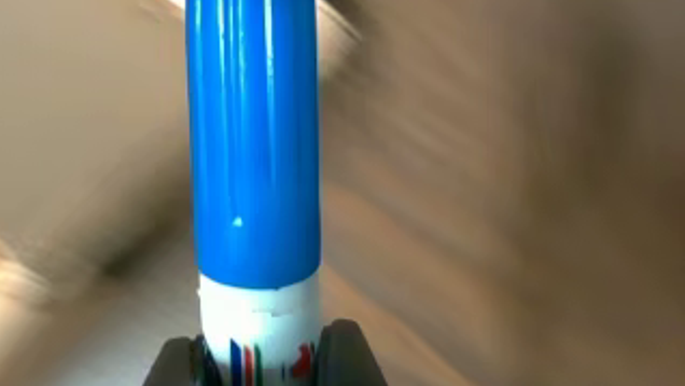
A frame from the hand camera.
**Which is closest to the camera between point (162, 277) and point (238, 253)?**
point (238, 253)

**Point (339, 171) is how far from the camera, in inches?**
approximately 10.6 in

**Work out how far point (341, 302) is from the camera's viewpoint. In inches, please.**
approximately 10.4 in

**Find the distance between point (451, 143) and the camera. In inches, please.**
approximately 10.7 in

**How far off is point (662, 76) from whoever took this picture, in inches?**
approximately 10.9 in

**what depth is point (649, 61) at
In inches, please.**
approximately 10.9 in

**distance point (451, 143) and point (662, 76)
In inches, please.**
approximately 3.3 in

